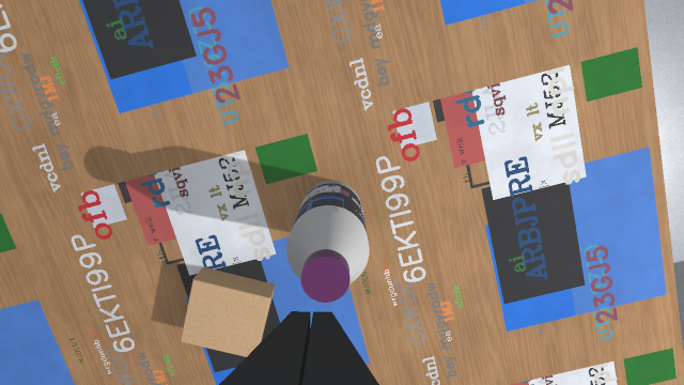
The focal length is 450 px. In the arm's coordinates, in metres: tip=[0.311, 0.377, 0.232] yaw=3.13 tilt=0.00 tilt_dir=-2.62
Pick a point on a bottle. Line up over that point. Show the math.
Bottle: at (328, 241)
Spot straight below the gripper: (326, 214)
Gap right in the image ≈ 0.002 m
Gap up in the image ≈ -0.012 m
Image right, in the arm's axes = (cos(yaw), sin(yaw)) = (cos(3.13), sin(3.13)) = (-1.000, 0.012)
Image up, in the arm's axes = (-sin(yaw), cos(yaw)) = (-0.012, -1.000)
Move = gap right * image right + gap up * image up = 0.002 * (-1.000, 0.012) + (-0.012) * (-0.012, -1.000) = (-0.002, 0.012) m
Target = tip + move = (0.311, 0.377) + (-0.002, 0.012) = (0.309, 0.389) m
Length of the move = sqrt((-0.002)^2 + 0.012^2) = 0.012 m
Already lined up (within 0.02 m)? 0.012 < 0.02, so yes
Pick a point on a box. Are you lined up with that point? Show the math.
Box: at (227, 311)
Spot straight below the gripper: (326, 214)
Gap right in the image ≈ -0.097 m
Gap up in the image ≈ -0.121 m
Image right, in the arm's axes = (cos(yaw), sin(yaw)) = (cos(3.13), sin(3.13)) = (-1.000, 0.012)
Image up, in the arm's axes = (-sin(yaw), cos(yaw)) = (-0.012, -1.000)
Move = gap right * image right + gap up * image up = -0.097 * (-1.000, 0.012) + (-0.121) * (-0.012, -1.000) = (0.098, 0.120) m
Target = tip + move = (0.311, 0.377) + (0.098, 0.120) = (0.409, 0.497) m
Length of the move = sqrt(0.098^2 + 0.120^2) = 0.155 m
Lined up (within 0.02 m)? 0.155 >= 0.02, so no
